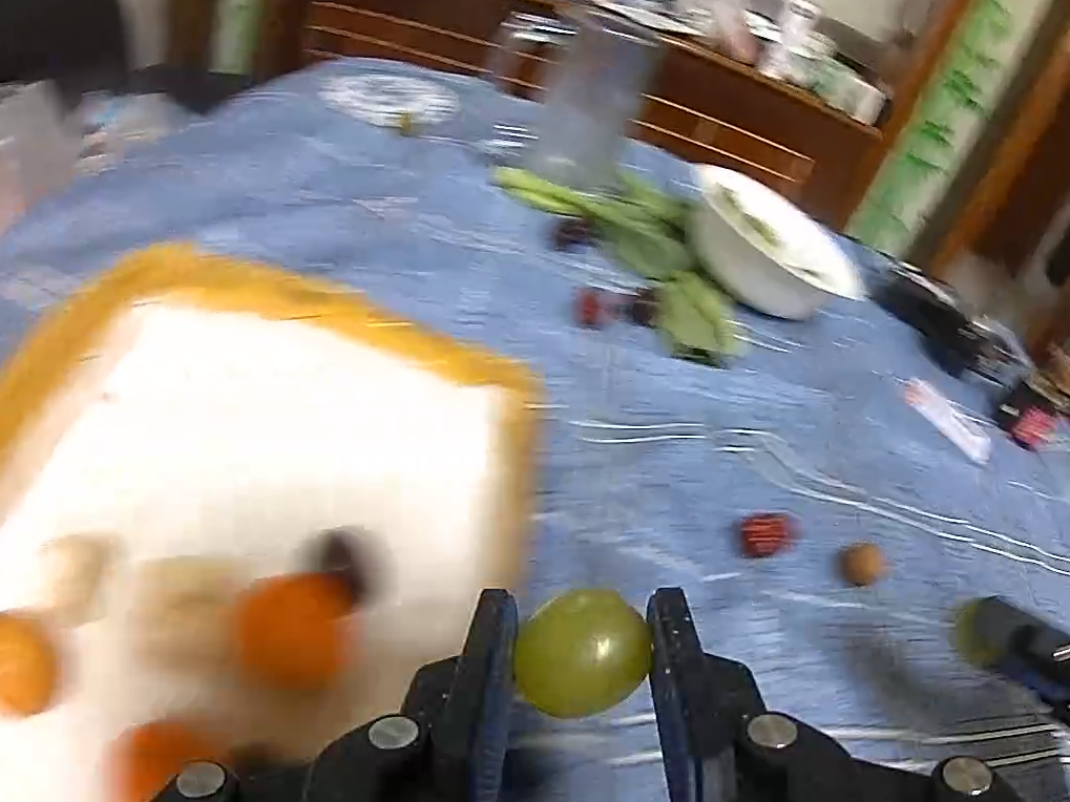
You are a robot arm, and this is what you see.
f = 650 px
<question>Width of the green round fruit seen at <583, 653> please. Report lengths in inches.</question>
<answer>Approximately 1.1 inches</answer>
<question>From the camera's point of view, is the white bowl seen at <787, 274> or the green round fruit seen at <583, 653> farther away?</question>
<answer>The white bowl</answer>
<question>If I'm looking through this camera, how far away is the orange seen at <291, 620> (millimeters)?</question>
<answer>Approximately 167 millimeters</answer>
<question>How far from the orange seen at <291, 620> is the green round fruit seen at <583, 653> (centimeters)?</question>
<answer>Approximately 9.6 centimeters</answer>
